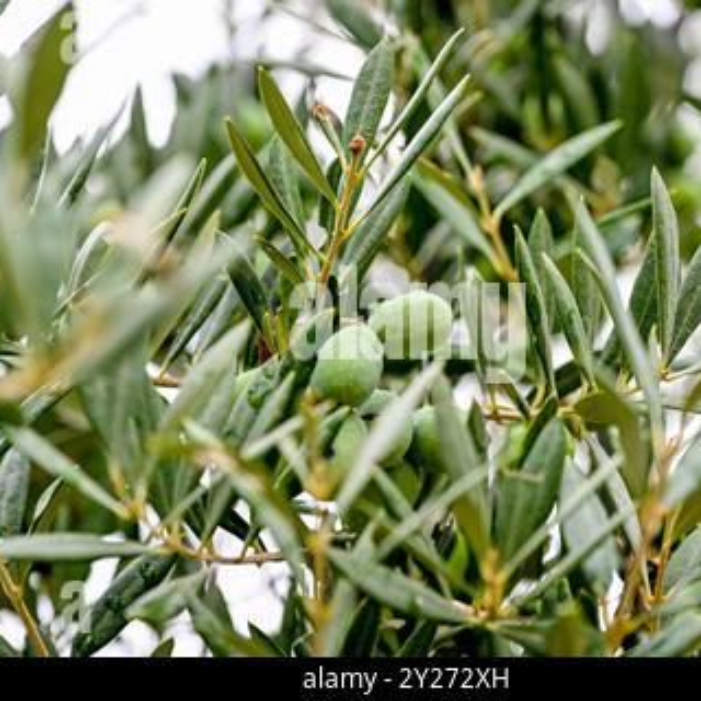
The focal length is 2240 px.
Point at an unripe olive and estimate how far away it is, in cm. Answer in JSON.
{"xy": [349, 366], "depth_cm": 56.8}
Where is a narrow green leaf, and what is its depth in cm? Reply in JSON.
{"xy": [621, 314], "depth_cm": 54.5}
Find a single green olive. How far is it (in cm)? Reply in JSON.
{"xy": [412, 325], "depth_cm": 61.5}
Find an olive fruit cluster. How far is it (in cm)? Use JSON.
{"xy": [366, 369], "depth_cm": 57.1}
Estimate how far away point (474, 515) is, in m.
0.512
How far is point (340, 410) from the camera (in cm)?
56.3
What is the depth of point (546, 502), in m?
0.529
